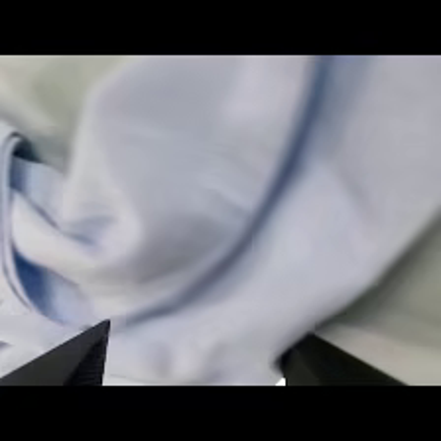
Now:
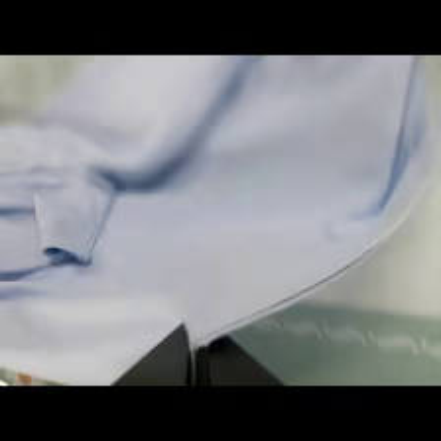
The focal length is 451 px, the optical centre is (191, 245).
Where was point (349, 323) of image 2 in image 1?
out of view
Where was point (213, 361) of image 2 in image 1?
on the gripper
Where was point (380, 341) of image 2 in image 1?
out of view
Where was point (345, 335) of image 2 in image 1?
out of view
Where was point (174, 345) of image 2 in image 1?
on the gripper
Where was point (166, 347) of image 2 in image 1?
on the gripper
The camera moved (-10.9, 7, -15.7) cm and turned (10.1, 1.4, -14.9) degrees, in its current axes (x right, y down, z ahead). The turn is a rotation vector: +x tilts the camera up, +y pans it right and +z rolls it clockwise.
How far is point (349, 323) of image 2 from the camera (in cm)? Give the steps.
Match in image 1: out of view, so can't triangulate
Depth ≈ 33.5 cm
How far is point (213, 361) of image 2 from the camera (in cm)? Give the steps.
Match in image 1: it moves with the camera, so can't triangulate
Depth ≈ 15.2 cm
